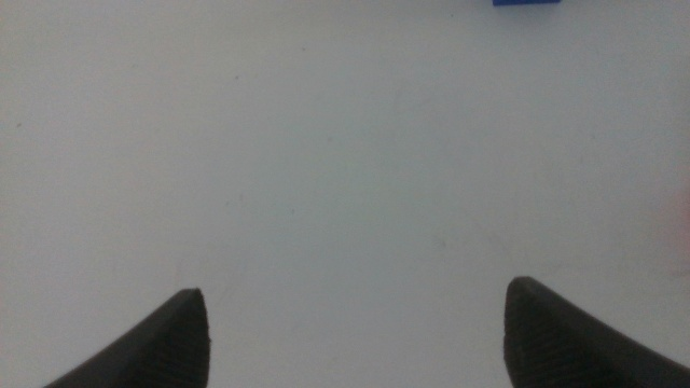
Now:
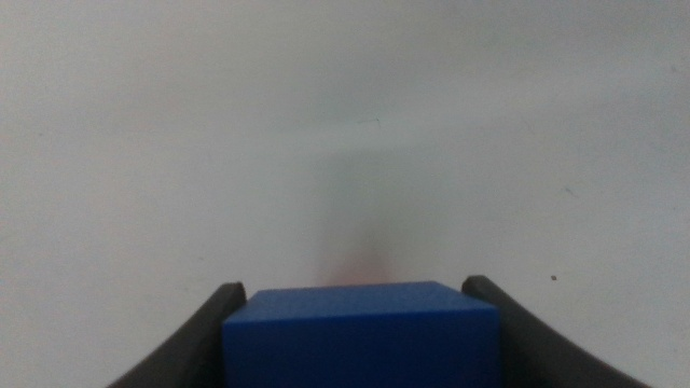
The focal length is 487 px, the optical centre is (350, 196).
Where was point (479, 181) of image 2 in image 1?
out of view
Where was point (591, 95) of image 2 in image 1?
out of view
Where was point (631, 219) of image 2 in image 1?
out of view
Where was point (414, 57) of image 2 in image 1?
out of view
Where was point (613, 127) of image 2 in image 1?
out of view
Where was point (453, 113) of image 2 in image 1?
out of view
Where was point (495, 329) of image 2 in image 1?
on the gripper
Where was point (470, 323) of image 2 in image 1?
on the gripper
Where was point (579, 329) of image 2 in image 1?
out of view
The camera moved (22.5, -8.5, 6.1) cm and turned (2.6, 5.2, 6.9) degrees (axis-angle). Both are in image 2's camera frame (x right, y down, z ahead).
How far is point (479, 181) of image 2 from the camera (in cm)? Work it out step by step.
In image 1: out of view, so can't triangulate
Depth by eye ≈ 32.5 cm
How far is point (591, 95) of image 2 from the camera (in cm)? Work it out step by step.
In image 1: out of view, so can't triangulate
Depth by eye ≈ 34.4 cm
